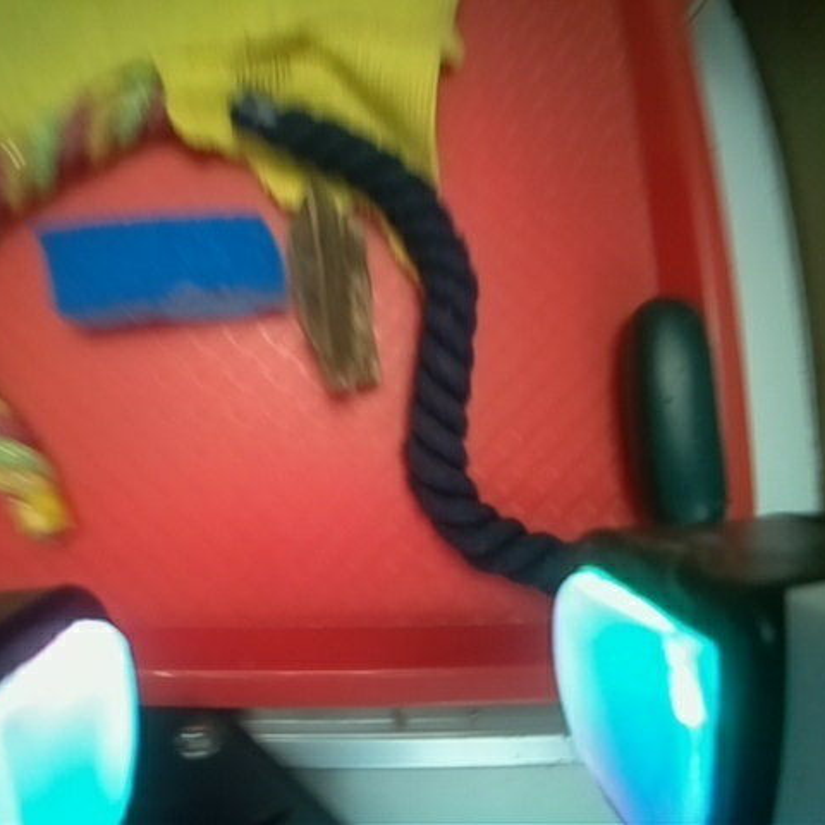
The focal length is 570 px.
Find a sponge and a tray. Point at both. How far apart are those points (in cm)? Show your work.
Sponge: at (162, 270), depth: about 16.2 cm
Tray: at (250, 569), depth: about 17.0 cm
Gap across the image: about 9.1 cm
Depth gap = 17.0 - 16.2 = 0.8 cm
Straight-line distance = sqrt(gap across the image^2 + depth gap^2) = sqrt(9.1^2 + 0.8^2) = 9.1 cm
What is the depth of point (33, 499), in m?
0.161
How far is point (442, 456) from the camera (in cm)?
16.6
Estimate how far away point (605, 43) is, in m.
0.194
